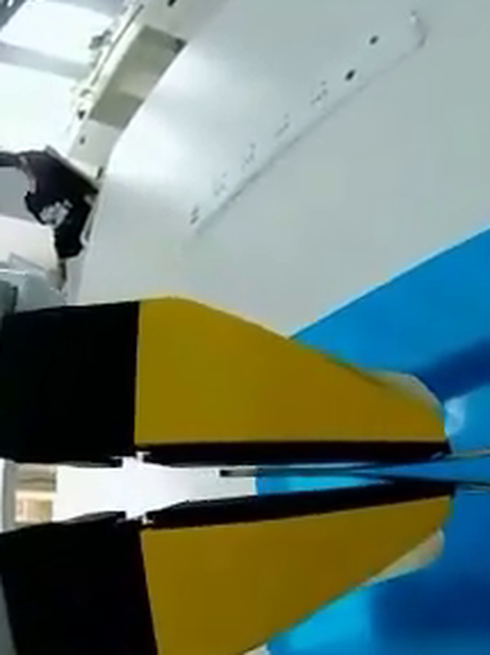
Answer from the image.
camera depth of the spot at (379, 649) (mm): 134
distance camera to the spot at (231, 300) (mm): 345
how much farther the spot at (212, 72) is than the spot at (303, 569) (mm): 529
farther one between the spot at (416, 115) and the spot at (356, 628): spot at (416, 115)
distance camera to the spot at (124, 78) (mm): 2877
